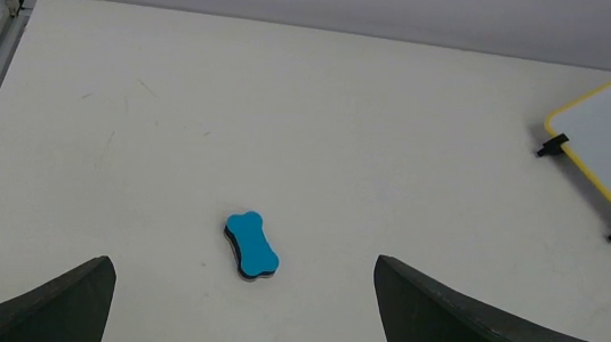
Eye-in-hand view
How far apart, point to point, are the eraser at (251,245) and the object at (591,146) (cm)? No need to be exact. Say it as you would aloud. fifty centimetres
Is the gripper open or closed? Open
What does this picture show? A blue and black bone-shaped object, which looks like an eraser, sits on a pale tabletop, with dark gripper fingers at the bottom and part of a yellow-edged board at the right.
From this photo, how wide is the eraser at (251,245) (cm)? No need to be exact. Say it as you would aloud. four centimetres
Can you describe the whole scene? A camera looks down on a mostly bare, pale surface with a few faint scuff marks. A small bone-shaped item with a blue top and a dark base lies between and beyond two dark gripper fingers. At the right edge, part of a flat, light-colored panel with a yellow border and a black clip-like piece can be seen.
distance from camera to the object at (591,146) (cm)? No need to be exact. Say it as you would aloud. sixty centimetres
